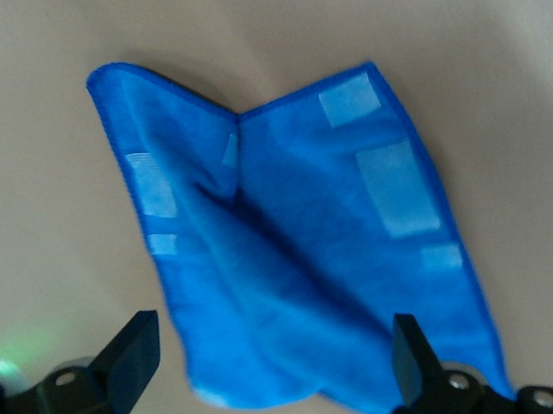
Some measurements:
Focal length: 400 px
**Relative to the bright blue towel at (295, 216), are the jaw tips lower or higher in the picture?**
lower

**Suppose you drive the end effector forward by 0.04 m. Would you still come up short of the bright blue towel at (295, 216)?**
yes

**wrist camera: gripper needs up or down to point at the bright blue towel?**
up

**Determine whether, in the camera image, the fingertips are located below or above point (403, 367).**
above

